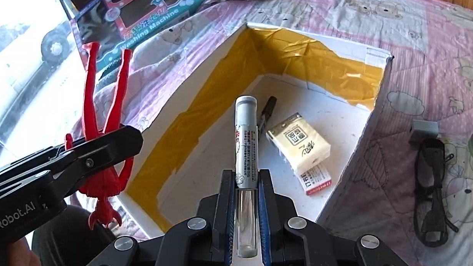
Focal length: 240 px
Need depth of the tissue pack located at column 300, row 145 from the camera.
I'd say 28.9 cm.
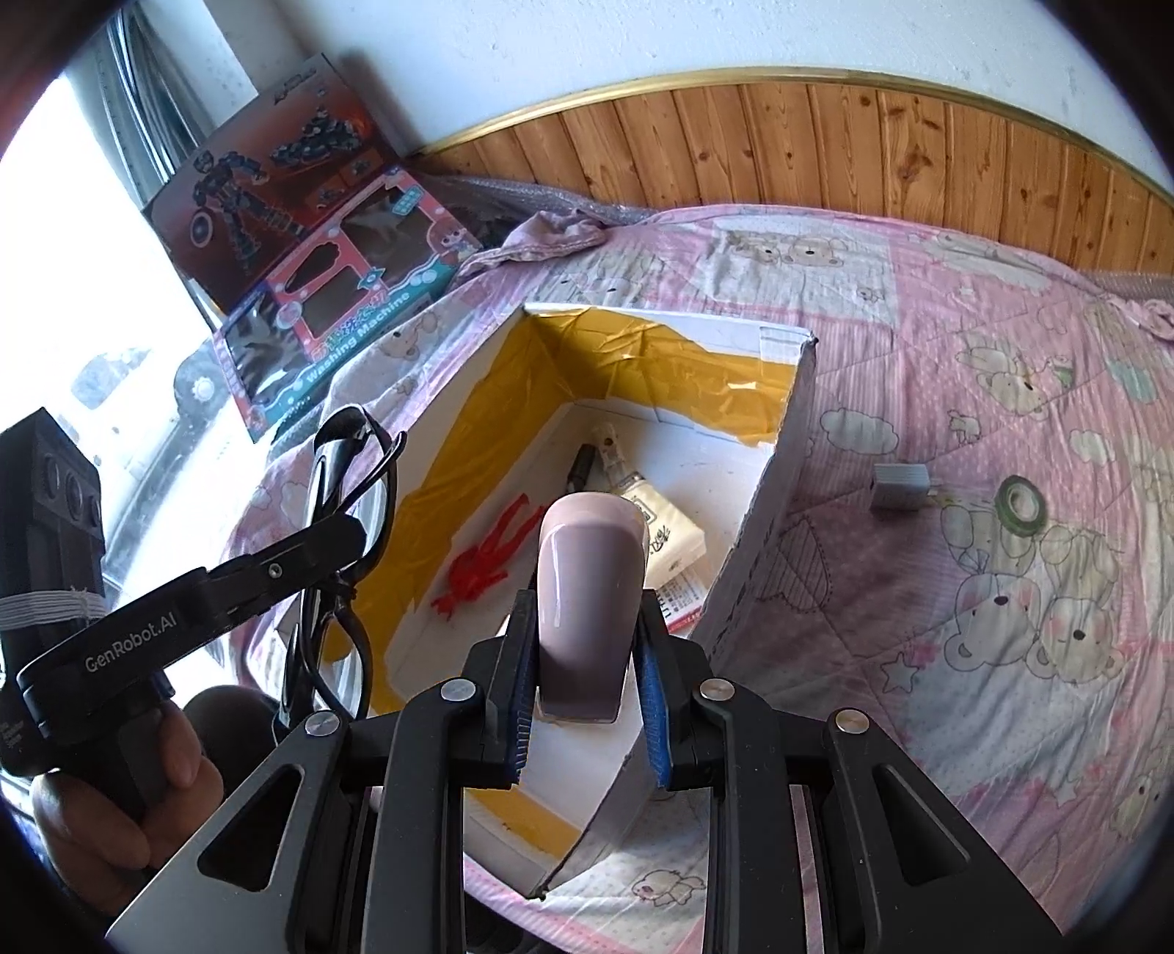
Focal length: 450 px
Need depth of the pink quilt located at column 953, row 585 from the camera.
I'd say 22.0 cm.
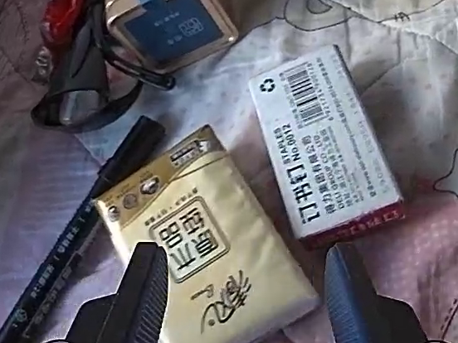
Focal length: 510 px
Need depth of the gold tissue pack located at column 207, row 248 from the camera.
I'd say 16.6 cm.
